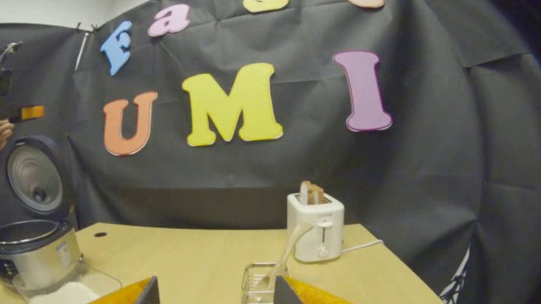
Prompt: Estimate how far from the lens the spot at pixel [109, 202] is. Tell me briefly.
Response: It's about 89.5 cm away.

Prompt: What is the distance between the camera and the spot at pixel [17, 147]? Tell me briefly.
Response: It's 32.4 cm away.

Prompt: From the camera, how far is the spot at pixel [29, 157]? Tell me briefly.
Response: Roughly 35.3 cm.

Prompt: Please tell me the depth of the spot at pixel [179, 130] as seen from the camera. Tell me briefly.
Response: The spot at pixel [179, 130] sits about 85.4 cm away.

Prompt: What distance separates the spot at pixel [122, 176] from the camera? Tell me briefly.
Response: Somewhere near 86.5 cm.

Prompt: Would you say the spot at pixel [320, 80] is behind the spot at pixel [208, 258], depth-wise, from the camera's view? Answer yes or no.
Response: Yes.

